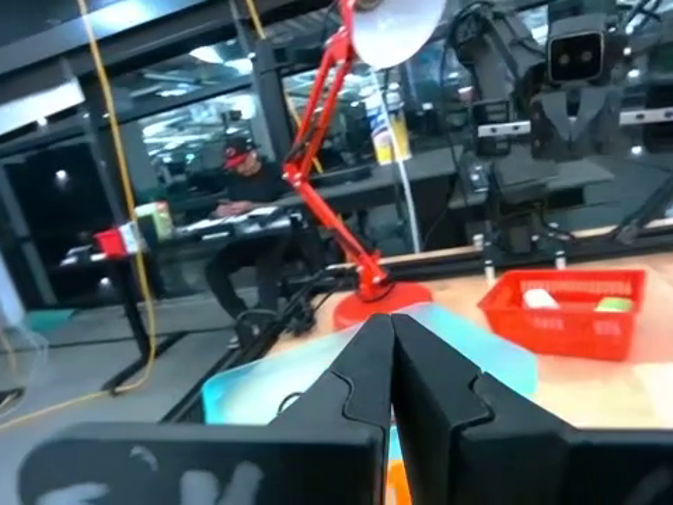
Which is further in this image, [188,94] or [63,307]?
[63,307]

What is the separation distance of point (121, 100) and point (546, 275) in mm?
3562

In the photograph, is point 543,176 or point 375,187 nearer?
point 543,176

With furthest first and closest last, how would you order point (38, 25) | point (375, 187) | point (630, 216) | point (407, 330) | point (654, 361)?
point (38, 25), point (375, 187), point (630, 216), point (654, 361), point (407, 330)

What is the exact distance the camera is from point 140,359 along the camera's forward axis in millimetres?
2822

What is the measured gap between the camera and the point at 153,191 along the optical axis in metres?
3.503

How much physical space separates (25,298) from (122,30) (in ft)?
7.670

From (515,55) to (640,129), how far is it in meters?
0.264

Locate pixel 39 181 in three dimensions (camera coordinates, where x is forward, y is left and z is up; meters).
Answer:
(3.549, 2.288, 0.546)

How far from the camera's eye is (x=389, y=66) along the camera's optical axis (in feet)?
1.642

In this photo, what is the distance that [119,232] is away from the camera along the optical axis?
235.1cm

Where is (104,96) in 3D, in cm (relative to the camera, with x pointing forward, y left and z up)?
(324.5, 163.8, 110.4)

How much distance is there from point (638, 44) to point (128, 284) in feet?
9.281

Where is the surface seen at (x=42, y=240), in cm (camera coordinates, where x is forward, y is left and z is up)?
(367.3, 234.8, 9.4)

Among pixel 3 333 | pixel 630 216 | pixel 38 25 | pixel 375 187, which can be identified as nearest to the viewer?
pixel 630 216

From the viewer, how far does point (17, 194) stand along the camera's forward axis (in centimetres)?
359.3

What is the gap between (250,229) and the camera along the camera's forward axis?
2.174m

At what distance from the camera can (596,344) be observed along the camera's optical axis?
1.379ft

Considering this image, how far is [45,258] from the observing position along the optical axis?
3.712 metres

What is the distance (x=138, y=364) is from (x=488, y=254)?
2.603m

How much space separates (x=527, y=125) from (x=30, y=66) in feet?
12.217

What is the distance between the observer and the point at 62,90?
317.5cm

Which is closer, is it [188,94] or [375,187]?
[375,187]
